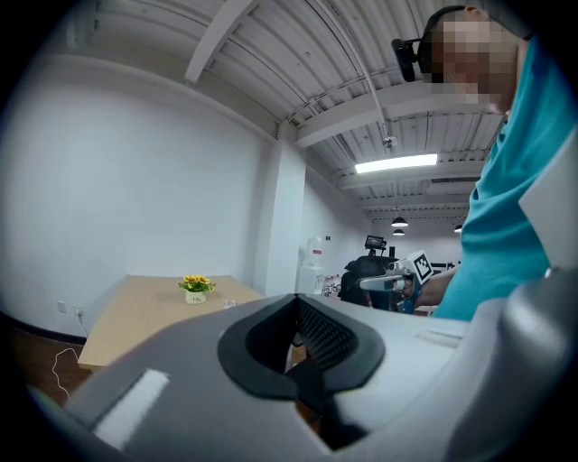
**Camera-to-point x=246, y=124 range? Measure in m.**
It's about 1.43 metres away.

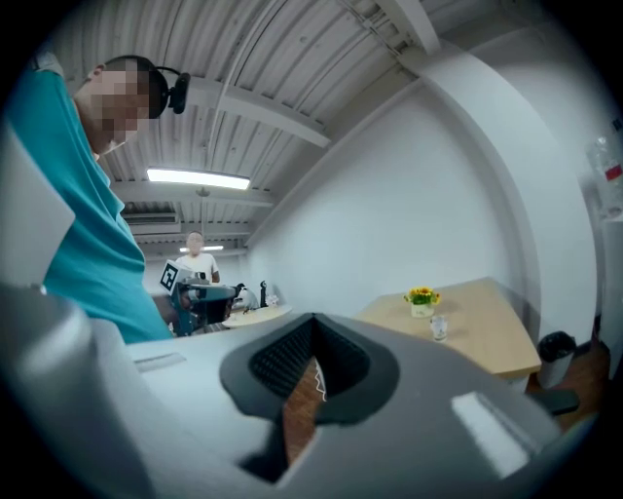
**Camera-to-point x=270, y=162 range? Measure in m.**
It's about 2.07 metres away.

